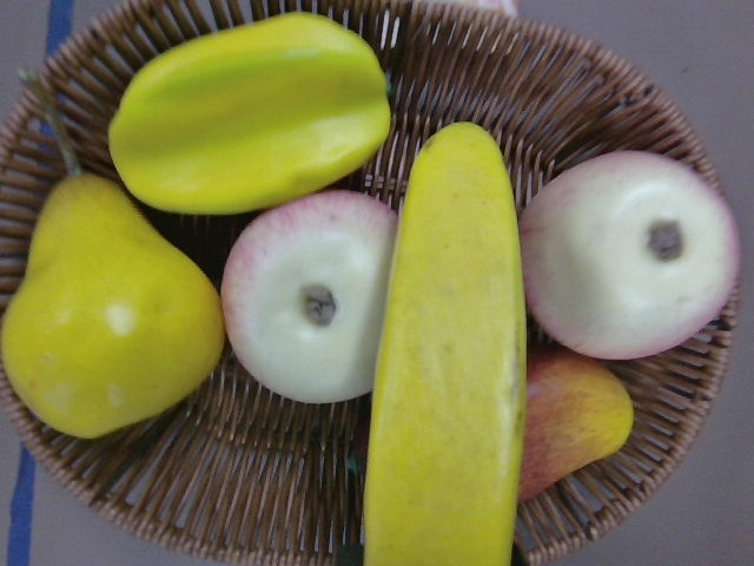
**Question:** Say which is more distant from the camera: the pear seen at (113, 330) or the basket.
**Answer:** the basket

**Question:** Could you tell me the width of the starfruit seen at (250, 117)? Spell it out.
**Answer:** six centimetres

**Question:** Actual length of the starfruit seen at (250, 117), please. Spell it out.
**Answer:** ten centimetres

